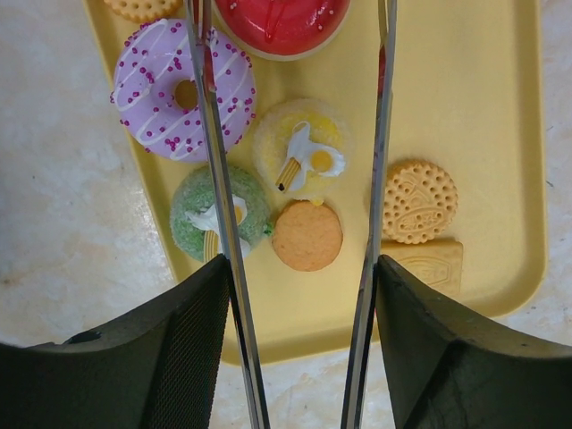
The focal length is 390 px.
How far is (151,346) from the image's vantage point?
71mm

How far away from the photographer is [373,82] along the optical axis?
0.684 ft

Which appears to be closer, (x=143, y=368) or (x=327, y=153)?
(x=143, y=368)

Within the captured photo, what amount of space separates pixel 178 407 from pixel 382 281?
76 millimetres

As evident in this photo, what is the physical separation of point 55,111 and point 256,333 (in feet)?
0.580

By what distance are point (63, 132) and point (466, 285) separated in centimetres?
25.8

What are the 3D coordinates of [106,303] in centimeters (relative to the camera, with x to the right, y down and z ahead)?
(-11.4, 5.7, 25.1)

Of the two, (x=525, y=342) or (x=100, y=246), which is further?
(x=100, y=246)

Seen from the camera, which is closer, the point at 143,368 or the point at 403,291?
the point at 143,368

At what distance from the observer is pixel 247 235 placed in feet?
0.669

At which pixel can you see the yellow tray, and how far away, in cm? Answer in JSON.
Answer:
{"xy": [471, 134], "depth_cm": 21.5}

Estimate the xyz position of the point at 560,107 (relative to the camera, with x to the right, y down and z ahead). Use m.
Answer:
(0.158, -0.061, 0.213)

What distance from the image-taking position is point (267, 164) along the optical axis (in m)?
0.193

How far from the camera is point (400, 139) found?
0.217m

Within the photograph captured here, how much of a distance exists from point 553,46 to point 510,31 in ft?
0.093

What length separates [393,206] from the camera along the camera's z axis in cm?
21.6

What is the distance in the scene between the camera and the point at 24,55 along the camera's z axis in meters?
0.209

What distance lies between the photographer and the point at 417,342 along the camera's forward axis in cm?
9.3
